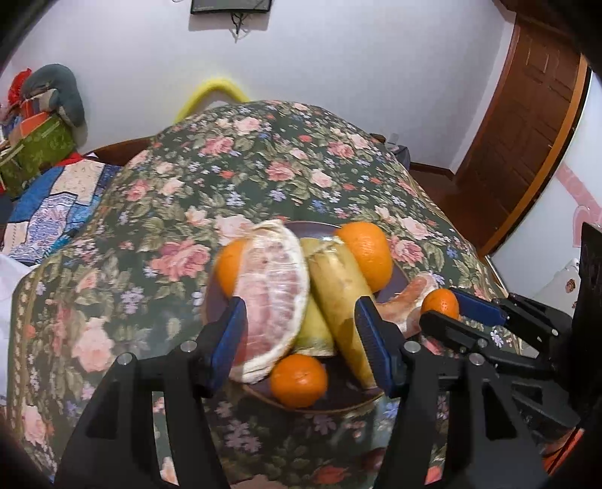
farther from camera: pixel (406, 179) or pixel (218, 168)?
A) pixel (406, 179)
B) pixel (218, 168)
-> A)
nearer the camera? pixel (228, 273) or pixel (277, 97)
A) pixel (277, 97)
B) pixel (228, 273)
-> B)
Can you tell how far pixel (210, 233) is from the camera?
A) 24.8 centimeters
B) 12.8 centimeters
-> A)
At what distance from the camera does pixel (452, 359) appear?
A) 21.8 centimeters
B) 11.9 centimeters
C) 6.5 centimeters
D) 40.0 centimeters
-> C)
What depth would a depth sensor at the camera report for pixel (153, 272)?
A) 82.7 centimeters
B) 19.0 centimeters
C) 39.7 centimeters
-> B)
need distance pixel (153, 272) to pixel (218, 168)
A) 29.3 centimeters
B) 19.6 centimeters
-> B)
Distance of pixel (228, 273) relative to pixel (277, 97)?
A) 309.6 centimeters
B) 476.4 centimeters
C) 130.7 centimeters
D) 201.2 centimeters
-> C)
